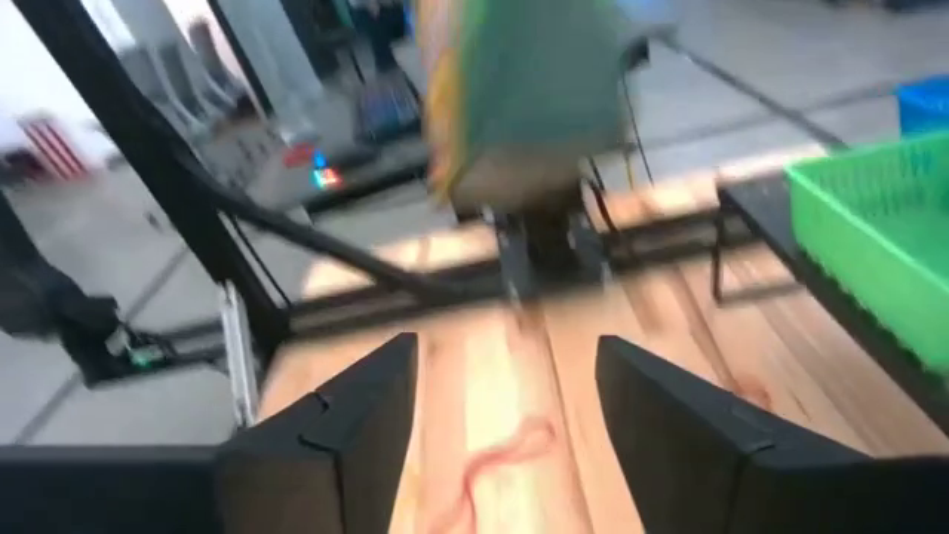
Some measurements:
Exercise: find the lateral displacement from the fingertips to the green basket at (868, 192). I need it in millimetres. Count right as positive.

257

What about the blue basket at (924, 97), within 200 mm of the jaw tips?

no

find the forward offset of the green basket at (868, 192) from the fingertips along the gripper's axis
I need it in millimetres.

223

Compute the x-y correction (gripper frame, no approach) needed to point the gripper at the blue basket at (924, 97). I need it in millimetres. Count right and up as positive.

(317, 51)

